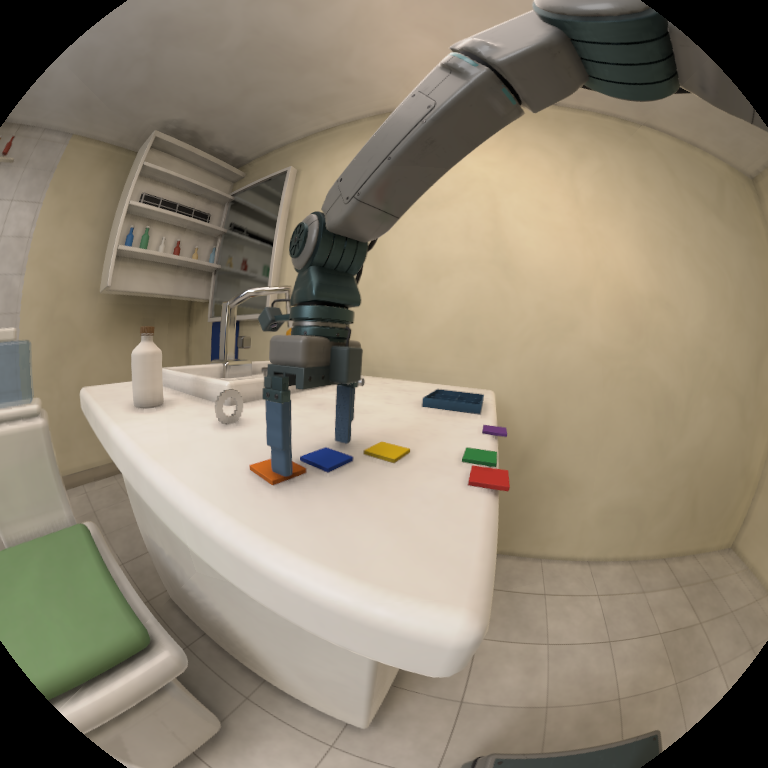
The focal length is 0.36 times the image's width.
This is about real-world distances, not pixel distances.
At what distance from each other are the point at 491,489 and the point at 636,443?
1288 mm

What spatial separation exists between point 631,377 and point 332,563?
1399mm

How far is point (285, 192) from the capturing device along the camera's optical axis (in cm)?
142.8

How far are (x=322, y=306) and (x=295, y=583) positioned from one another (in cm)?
22.9

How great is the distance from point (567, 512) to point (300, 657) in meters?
1.314

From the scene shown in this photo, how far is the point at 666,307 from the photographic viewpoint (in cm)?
79.3

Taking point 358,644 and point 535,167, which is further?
point 535,167

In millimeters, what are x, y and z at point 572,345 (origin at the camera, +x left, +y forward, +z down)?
(-829, 1022, -169)

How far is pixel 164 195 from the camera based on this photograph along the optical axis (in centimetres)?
119.9

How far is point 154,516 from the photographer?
1.564 feet

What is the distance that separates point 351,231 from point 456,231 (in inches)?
45.48

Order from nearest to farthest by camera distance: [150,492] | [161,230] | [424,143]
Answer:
[424,143] → [150,492] → [161,230]

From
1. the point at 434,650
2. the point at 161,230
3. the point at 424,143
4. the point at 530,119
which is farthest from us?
the point at 161,230

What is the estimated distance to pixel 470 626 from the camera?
0.337 feet

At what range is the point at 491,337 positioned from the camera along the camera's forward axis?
1161 millimetres

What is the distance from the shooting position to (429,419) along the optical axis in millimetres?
530

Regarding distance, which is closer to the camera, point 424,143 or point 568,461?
point 424,143

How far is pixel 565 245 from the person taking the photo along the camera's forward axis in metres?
0.972

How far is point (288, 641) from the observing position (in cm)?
32.4

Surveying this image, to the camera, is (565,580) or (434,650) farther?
(565,580)

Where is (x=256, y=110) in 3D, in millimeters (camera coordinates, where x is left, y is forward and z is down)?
(831, 1039, -1782)

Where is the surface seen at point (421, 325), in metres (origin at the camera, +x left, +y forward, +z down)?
(-0.176, 1.276, -0.274)

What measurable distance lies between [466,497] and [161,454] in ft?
1.119
